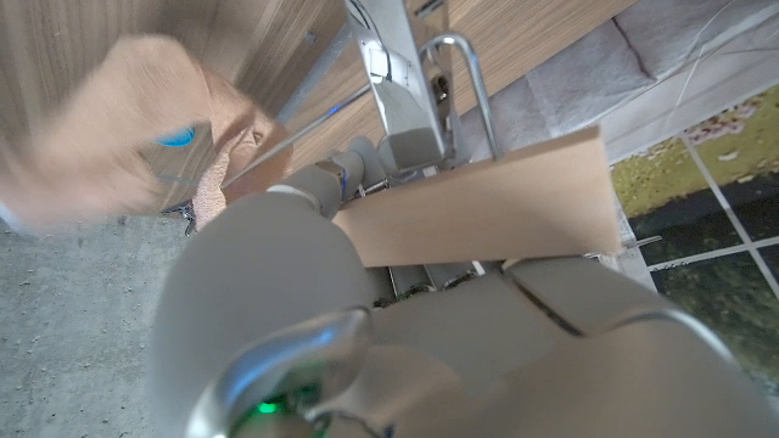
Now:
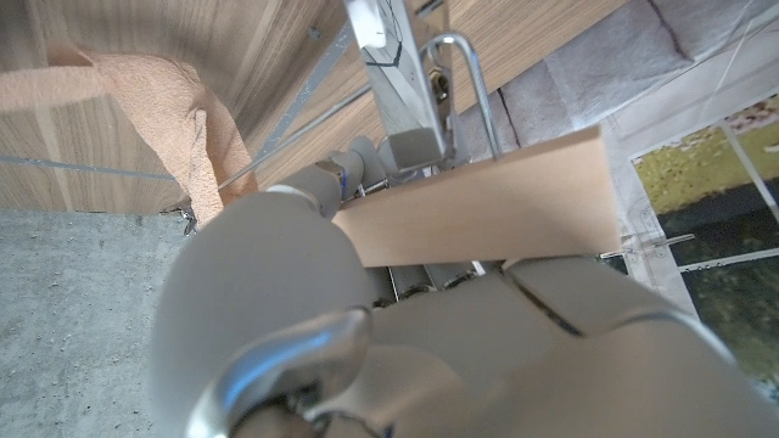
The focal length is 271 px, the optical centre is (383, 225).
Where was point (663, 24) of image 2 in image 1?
[630, 47]
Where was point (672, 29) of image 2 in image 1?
[637, 52]
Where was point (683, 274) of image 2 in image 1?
[652, 273]
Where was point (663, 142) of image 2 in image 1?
[632, 152]
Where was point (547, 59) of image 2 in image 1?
[528, 75]
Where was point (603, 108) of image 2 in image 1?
[578, 121]
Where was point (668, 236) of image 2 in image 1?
[639, 238]
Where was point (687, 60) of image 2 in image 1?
[650, 78]
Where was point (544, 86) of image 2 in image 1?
[525, 100]
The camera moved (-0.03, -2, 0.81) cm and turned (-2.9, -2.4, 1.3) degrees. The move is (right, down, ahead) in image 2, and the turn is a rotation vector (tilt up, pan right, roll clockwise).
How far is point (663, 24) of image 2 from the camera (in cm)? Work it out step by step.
Match in image 1: (630, 47)
Lens distortion: small, but non-square pixels can throw off triangulation
Estimated depth ≈ 31.0 cm
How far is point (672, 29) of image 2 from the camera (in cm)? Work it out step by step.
Match in image 1: (637, 52)
Lens distortion: small, but non-square pixels can throw off triangulation
Estimated depth ≈ 30.4 cm
